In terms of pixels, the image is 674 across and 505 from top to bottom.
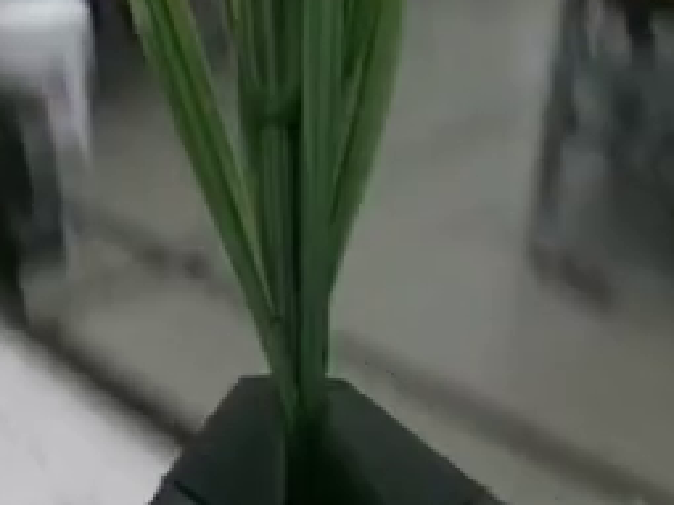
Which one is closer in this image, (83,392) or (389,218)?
(83,392)

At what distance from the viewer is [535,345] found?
7.413 ft

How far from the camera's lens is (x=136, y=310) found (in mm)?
2286

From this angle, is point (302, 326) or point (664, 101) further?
point (664, 101)

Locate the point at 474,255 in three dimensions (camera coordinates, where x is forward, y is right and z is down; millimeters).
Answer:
(2659, 401, 9)

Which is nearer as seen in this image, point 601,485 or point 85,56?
point 601,485

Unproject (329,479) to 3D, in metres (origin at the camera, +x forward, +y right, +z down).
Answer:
(0.084, -0.001, 0.022)

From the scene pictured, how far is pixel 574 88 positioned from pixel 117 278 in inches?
59.43

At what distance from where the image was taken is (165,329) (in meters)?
2.215

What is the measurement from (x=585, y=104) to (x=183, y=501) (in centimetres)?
293.8

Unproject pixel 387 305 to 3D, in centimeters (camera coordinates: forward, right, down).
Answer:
(238.7, 12.7, 14.6)

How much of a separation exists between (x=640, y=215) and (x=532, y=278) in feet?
1.811

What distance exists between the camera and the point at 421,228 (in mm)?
2805

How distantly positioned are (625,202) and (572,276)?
0.574 m

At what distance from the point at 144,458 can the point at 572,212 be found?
250.2 centimetres

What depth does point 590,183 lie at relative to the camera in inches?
121.48

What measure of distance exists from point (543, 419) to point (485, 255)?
0.765 m

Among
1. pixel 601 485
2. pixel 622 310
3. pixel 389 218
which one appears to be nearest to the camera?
pixel 601 485

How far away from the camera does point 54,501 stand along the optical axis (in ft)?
1.678

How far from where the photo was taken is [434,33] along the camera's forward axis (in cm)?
490.7

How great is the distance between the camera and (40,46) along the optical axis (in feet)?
9.327

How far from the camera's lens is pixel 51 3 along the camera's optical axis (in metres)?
2.842

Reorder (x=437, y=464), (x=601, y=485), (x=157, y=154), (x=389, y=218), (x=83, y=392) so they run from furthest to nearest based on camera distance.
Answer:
(x=157, y=154), (x=389, y=218), (x=601, y=485), (x=83, y=392), (x=437, y=464)
